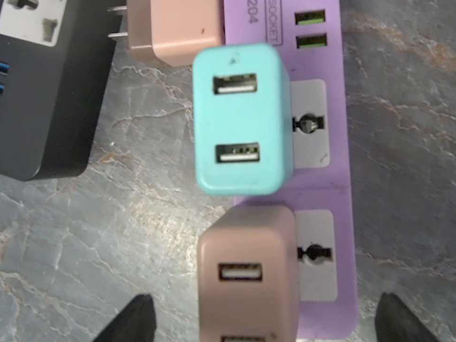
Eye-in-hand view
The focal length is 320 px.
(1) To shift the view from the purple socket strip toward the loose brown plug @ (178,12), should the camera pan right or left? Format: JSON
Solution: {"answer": "left"}
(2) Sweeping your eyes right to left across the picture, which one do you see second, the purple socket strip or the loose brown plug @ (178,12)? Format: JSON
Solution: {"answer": "the loose brown plug"}
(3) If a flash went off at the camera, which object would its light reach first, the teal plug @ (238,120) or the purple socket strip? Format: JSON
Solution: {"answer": "the teal plug"}
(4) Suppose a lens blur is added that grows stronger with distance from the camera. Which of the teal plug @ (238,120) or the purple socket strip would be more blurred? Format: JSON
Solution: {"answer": "the purple socket strip"}
